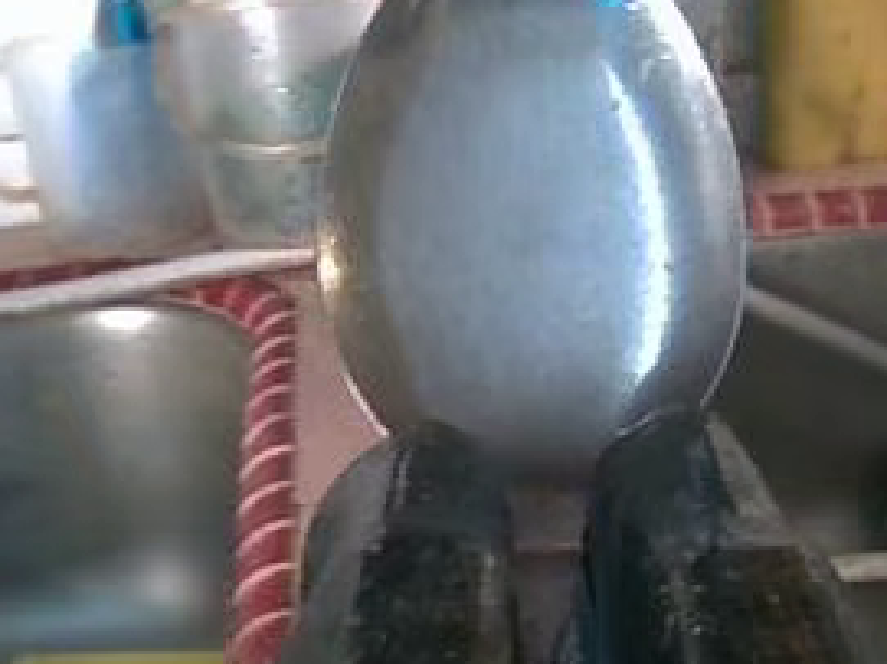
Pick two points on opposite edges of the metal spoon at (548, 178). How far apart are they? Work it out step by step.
Real size ≈ 3.6 cm
Opposite edges: (325, 170), (741, 185)
Apparent size = √((741 − 325)² + (185 − 170)²) = 416 px
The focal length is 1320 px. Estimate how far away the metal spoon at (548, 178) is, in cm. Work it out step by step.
Distance from the camera = focal length × real size ÷ apparent size = 1320 × 3.6 ÷ 416 = 11.4 cm
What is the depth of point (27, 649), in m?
0.515
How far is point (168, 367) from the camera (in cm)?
47.7
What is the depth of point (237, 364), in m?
0.454
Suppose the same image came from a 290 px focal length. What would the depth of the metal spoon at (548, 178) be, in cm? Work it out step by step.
Distance from the camera = focal length × real size ÷ apparent size = 290 × 3.6 ÷ 416 = 2.5 cm
